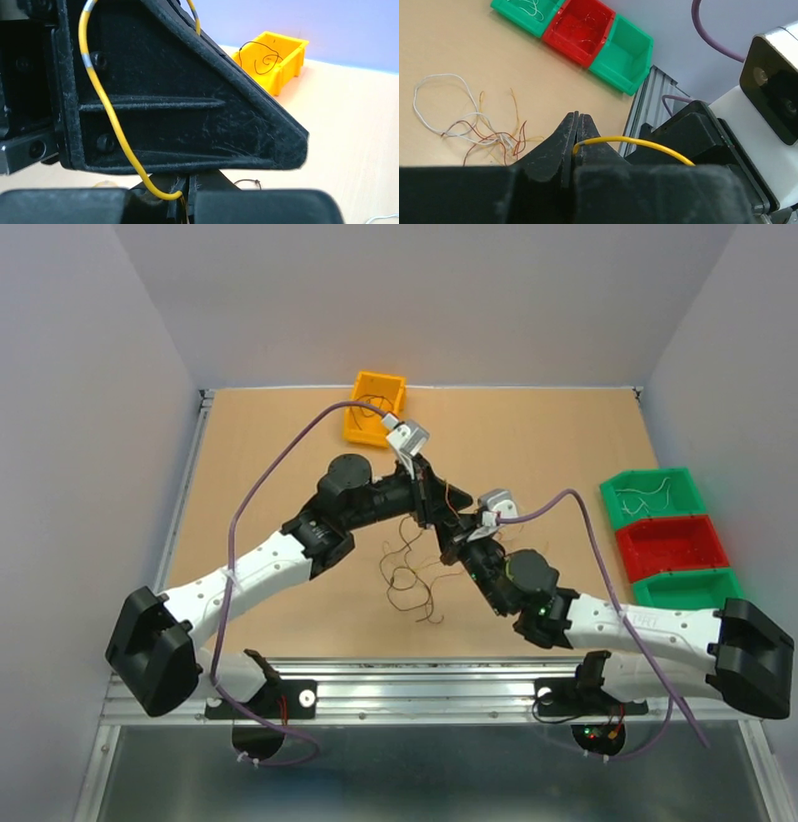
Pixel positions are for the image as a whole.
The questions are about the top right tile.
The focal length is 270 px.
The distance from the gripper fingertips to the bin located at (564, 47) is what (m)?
0.44 m

